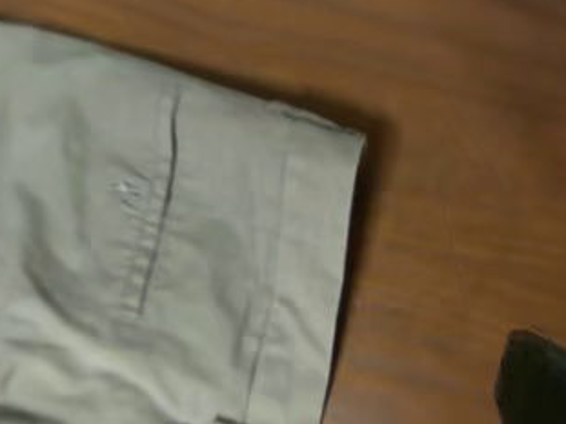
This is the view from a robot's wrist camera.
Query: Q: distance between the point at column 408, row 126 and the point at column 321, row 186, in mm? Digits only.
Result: 54
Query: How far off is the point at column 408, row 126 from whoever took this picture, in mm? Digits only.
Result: 314
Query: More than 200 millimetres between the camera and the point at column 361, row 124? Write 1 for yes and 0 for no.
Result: 1
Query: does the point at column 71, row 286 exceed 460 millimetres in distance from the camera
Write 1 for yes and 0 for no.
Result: 0
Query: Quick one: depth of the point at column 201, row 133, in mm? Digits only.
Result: 335
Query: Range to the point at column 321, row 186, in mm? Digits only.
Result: 317
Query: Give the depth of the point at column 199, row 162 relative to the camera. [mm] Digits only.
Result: 333
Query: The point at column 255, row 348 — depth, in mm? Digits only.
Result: 311
